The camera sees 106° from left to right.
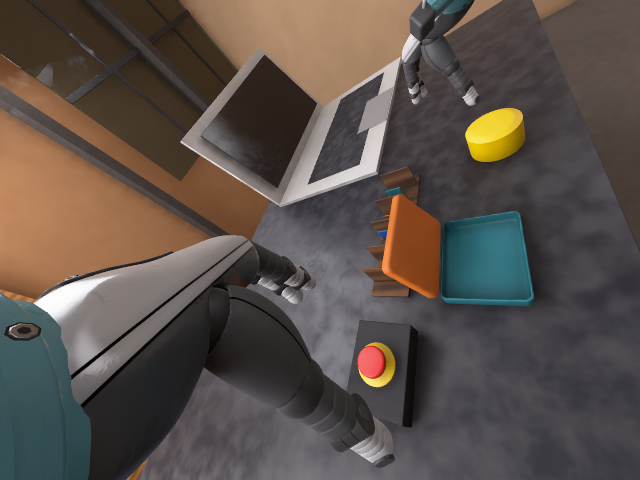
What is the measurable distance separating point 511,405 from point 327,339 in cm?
31.6

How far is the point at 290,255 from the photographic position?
31.00 inches

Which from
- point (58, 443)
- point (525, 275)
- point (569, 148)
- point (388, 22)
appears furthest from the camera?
point (388, 22)

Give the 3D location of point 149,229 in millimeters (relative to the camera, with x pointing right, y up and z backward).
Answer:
(-1325, 82, -1868)

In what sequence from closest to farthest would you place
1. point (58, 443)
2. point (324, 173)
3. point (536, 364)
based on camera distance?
1. point (58, 443)
2. point (536, 364)
3. point (324, 173)

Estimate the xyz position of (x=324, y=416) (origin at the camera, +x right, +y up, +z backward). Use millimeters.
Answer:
(2, -69, -95)

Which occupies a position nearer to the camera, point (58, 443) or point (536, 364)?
point (58, 443)

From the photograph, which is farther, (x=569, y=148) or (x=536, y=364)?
(x=569, y=148)

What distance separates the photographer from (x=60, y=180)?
153.8 centimetres

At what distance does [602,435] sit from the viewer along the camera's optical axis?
0.827 feet

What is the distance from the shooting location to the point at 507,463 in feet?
0.921

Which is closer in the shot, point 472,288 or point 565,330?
point 565,330

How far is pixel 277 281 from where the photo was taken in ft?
0.555

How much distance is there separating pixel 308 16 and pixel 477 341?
2.762 metres

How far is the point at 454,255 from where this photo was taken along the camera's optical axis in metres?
0.448

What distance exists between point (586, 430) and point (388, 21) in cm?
267.8

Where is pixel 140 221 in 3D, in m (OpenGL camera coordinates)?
(-1.367, 0.141, -1.831)

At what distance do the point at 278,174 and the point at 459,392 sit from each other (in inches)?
36.25

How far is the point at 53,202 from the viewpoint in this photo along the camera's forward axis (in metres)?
1.503

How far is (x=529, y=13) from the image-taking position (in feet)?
2.285

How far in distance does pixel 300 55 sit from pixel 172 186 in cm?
177.1

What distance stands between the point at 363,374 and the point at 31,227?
6.824 ft

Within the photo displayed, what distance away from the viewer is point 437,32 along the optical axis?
0.983 feet
